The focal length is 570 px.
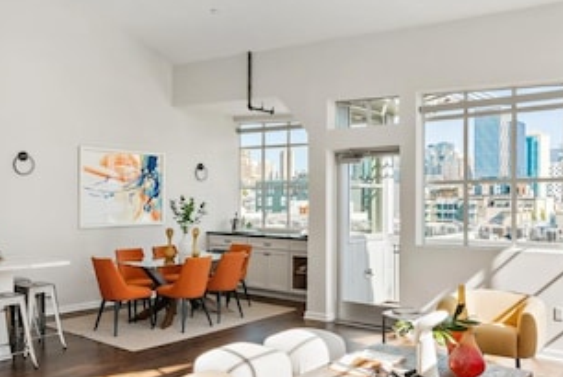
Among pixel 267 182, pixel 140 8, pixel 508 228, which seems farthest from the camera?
pixel 267 182

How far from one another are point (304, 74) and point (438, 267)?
283 centimetres

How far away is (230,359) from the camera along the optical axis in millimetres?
3661

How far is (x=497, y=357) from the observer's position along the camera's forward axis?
4.75m

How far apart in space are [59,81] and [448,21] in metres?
4.61

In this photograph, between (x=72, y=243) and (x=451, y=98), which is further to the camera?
(x=72, y=243)

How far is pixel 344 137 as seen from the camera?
6707 mm

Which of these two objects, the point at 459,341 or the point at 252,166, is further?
the point at 252,166

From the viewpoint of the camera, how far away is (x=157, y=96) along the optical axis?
8243mm

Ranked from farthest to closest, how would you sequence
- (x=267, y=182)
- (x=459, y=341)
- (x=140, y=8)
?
(x=267, y=182)
(x=140, y=8)
(x=459, y=341)

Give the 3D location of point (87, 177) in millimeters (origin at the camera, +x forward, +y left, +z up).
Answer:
(7321, 2506, 135)

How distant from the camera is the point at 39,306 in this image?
5.50 m

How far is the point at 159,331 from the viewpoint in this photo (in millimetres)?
6072

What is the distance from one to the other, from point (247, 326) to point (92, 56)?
400 centimetres

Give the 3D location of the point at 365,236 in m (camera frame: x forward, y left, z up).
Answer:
(6.83, -1.01, -0.58)

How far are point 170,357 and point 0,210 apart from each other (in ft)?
9.37

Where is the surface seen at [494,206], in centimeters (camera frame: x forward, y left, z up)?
(580, -216, -19)

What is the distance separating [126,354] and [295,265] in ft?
11.1

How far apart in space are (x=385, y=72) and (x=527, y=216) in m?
2.14

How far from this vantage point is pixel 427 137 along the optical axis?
6.23 meters

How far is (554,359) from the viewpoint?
5.21 metres

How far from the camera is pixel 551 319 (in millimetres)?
5264
